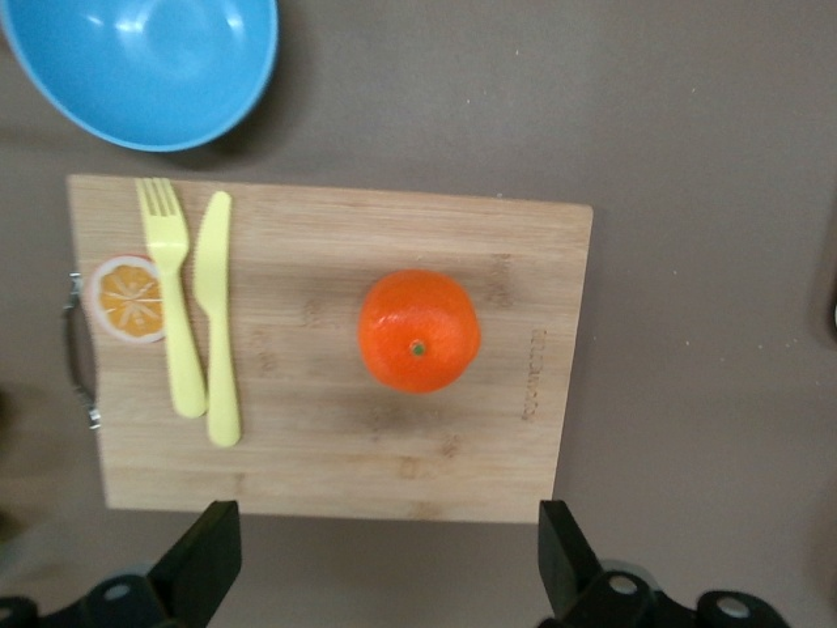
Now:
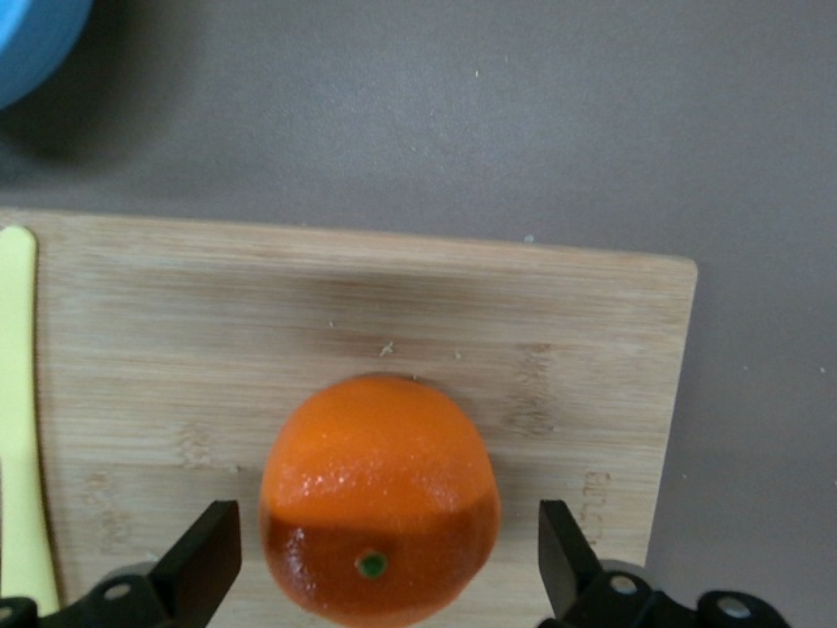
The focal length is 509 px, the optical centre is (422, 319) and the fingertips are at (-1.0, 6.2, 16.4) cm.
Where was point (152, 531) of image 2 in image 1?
[287, 364]
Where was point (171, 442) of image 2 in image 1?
[299, 312]
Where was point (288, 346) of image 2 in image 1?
[365, 256]
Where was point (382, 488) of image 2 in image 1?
[421, 315]
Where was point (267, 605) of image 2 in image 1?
[350, 409]
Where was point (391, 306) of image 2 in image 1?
[422, 233]
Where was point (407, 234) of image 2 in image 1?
[430, 193]
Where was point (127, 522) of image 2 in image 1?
[273, 359]
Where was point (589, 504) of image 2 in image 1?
[534, 349]
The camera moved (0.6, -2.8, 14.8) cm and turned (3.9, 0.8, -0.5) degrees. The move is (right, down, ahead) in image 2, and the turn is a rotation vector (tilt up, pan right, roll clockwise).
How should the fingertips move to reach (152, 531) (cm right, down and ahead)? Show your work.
Same point in image 1: (287, 364)
Lens distortion: small
Corrected for the turn = (287, 364) rotated by (-3.9, -0.8, 0.5) degrees = (278, 398)
Shift in y = 398 - 531 = -133 px
Pixels from centre = 398 - 319 = 79 px
Depth = (focal length · move down - pixels from centre · move ahead) / shift = (509 · (-2.8) - 79 · 14.8) / (-133) = (-1425.2 - 1169.2) / (-133) = -2594.4 / (-133) = 19.5 cm
Right of the camera ≈ -10.5 cm
Down from the camera ≈ 8.2 cm
Offset = (right, down, depth) - fingertips = (-10.5, 8.2, 19.5) - (-1.0, 6.2, 16.4) = (-9.5, 2.0, 3.1) cm
Would closing now pinch that exact spot? no
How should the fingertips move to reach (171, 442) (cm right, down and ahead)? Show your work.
Same point in image 1: (299, 312)
Lens distortion: small
Corrected for the turn = (299, 312) rotated by (-3.9, -0.8, 0.5) degrees = (291, 346)
Shift in x = 291 - 171 = 120 px
Pixels from centre = 291 - 422 = -131 px
Depth = (focal length · move right - pixels from centre · move ahead) / shift = (509 · 0.6 - (-131) · 14.8) / 120 = (305.4 - (-1938.8)) / 120 = 2244.2 / 120 = 18.7 cm
Right of the camera = (x - centre x) · depth / focal length = (171 - 422) · 18.7 / 509 = -9.2 cm
Down from the camera = (y - centre y) · depth / focal length = (442 - 319) · 18.7 / 509 = 4.5 cm
Offset = (right, down, depth) - fingertips = (-9.2, 4.5, 18.7) - (-1.0, 6.2, 16.4) = (-8.2, -1.7, 2.3) cm
Would closing now pinch that exact spot? no
